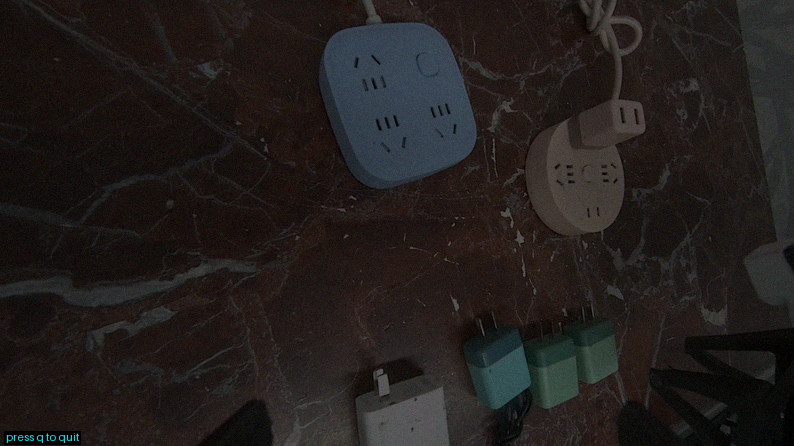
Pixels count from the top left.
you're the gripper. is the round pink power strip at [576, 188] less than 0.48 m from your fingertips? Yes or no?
Yes
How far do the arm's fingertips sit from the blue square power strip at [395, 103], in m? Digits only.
0.191
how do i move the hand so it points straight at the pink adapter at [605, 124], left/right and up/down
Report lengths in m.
right: 0.128; up: 0.034
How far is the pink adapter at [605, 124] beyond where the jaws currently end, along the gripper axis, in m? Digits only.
0.215
